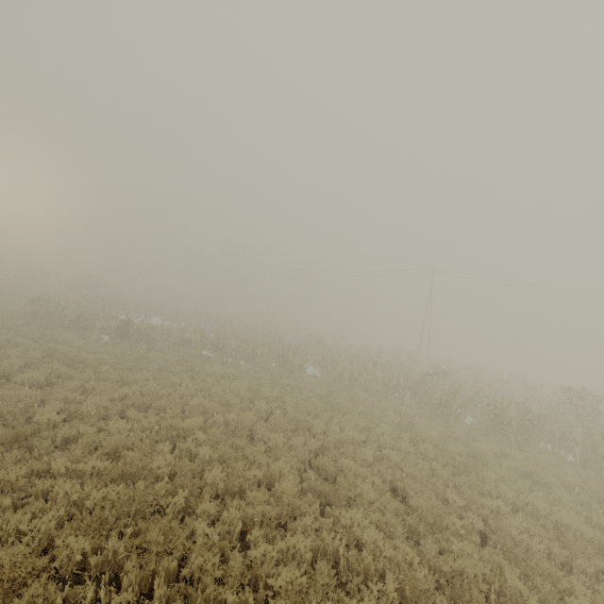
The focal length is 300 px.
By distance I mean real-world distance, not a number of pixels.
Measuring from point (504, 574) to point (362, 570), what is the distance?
2.48 m

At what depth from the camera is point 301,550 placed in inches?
196

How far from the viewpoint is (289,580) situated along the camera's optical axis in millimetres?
4285

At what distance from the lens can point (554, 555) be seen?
6.20m

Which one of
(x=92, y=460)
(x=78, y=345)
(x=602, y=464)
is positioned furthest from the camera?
(x=78, y=345)

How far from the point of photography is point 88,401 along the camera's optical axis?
890cm

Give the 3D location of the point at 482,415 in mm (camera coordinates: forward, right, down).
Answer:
(15156, 9070, 5707)

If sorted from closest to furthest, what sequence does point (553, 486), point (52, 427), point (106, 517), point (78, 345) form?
1. point (106, 517)
2. point (52, 427)
3. point (553, 486)
4. point (78, 345)

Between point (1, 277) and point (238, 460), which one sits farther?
point (1, 277)

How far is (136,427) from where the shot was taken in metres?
8.41

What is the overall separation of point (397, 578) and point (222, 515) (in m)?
3.27

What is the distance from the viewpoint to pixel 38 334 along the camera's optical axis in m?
17.0

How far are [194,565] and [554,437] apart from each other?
15.9 metres

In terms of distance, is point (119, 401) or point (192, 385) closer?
point (119, 401)

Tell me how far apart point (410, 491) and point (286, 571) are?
4.43m

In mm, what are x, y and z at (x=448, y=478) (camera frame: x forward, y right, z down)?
(8914, 4332, 5195)

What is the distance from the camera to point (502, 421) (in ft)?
43.6

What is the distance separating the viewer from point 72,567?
14.0 ft

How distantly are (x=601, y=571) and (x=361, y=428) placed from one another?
6667mm

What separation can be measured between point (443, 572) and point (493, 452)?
7.63 metres

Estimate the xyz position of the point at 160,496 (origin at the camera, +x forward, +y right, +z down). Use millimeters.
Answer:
(6039, -2821, 3897)

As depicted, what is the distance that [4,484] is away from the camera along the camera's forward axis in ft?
18.6

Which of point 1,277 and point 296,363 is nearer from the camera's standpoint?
point 296,363
